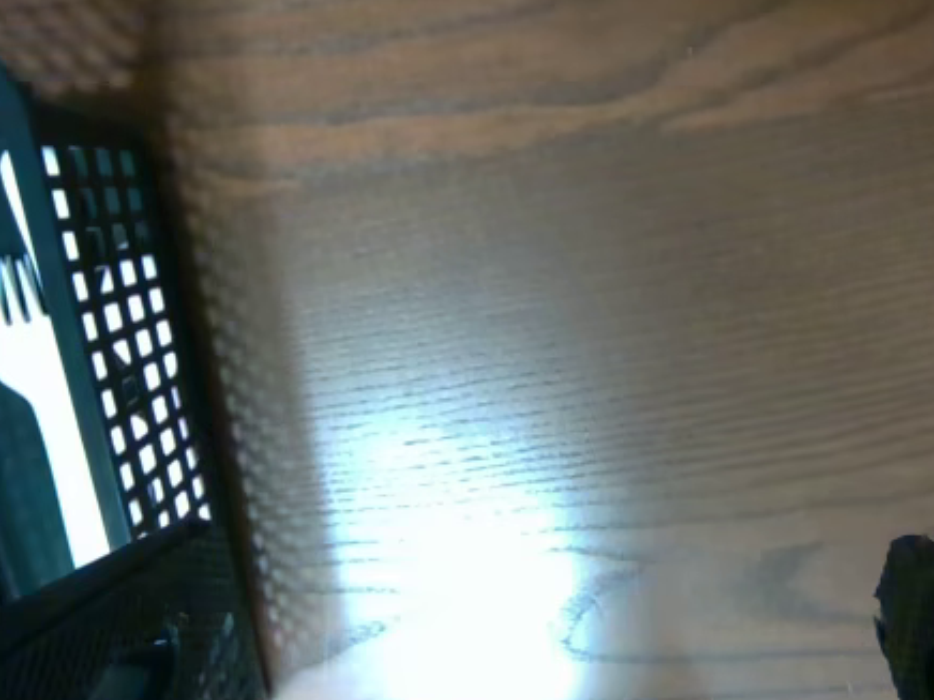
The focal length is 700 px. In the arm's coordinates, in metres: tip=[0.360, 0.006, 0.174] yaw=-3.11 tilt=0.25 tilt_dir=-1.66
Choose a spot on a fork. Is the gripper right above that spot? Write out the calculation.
Fork: pixel (13, 320)
Going straight down, the gripper lands at: (537, 330)
Gap right in the picture: about -0.200 m
Gap up in the picture: about 0.006 m
Picture right, in the arm's axes = (cos(yaw), sin(yaw)) = (cos(-3.11), sin(-3.11)) = (-1.000, -0.032)
Picture up, in the arm's axes = (-sin(yaw), cos(yaw)) = (0.032, -1.000)
Move = gap right * picture right + gap up * picture up = -0.200 * (-1.000, -0.032) + 0.006 * (0.032, -1.000) = (0.200, 0.000) m
New position = tip + move = (0.360, 0.006) + (0.200, 0.000) = (0.560, 0.006) m
Length of the move = sqrt(0.200^2 + 0.000^2) = 0.200 m
Lined up (within 0.02 m)? 0.200 >= 0.02, so no
